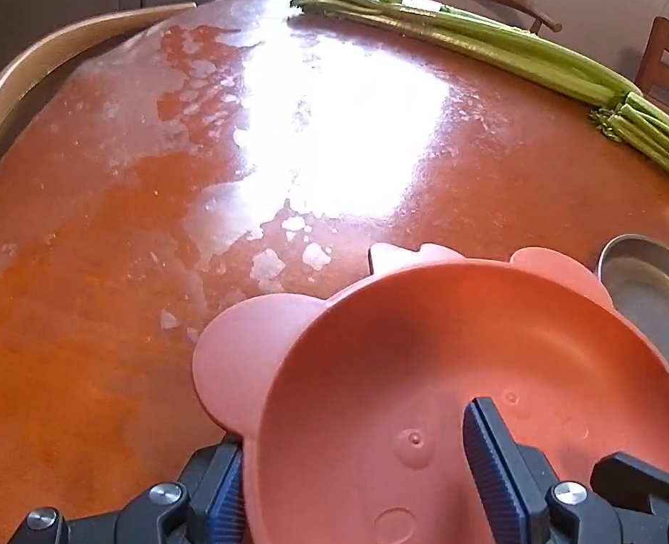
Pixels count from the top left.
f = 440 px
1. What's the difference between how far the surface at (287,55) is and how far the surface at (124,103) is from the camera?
7.8 centimetres
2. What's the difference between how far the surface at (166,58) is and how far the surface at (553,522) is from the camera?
24.5 centimetres
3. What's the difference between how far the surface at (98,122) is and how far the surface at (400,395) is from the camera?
11.2 centimetres
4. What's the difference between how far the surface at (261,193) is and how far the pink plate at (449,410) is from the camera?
9.0 centimetres
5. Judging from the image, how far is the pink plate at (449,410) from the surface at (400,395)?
1.8 centimetres
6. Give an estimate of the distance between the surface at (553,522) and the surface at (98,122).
30.4 centimetres
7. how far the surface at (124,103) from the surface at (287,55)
14.6 centimetres
